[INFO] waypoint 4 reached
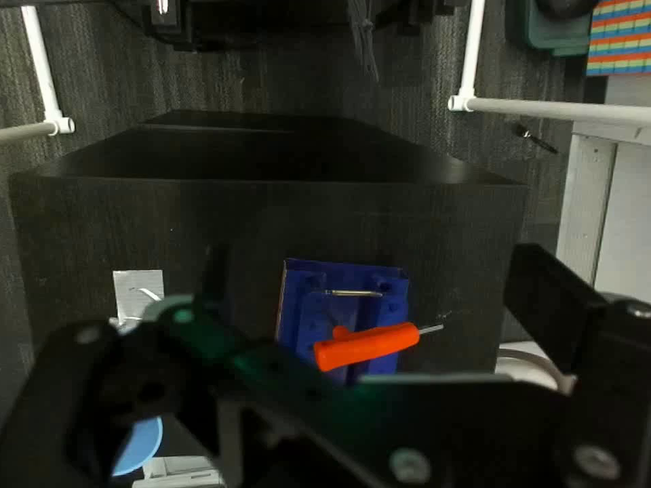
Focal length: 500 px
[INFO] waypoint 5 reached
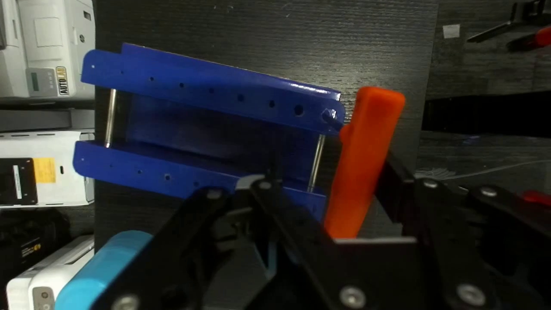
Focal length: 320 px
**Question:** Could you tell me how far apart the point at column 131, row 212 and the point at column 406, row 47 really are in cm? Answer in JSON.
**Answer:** {"value_cm": 32}

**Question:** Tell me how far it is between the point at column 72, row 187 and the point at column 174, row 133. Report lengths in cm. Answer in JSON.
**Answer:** {"value_cm": 82}

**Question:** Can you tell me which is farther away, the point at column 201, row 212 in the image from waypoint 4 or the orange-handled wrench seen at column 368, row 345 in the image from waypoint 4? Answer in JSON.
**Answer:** {"value": "point at column 201, row 212 in the image from waypoint 4"}

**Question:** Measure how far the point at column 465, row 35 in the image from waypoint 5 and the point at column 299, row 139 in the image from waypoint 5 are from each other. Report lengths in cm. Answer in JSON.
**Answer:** {"value_cm": 127}

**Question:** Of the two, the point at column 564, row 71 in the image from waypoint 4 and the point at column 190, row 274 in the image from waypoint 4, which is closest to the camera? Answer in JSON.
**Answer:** {"value": "point at column 190, row 274 in the image from waypoint 4"}

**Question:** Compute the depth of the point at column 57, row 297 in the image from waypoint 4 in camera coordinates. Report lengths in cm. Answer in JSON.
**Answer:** {"value_cm": 53}

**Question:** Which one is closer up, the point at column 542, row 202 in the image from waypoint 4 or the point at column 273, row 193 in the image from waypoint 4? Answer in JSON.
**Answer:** {"value": "point at column 273, row 193 in the image from waypoint 4"}

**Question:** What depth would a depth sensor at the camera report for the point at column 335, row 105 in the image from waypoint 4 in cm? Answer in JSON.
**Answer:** {"value_cm": 146}

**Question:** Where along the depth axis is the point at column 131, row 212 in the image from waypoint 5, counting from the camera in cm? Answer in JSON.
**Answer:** {"value_cm": 32}

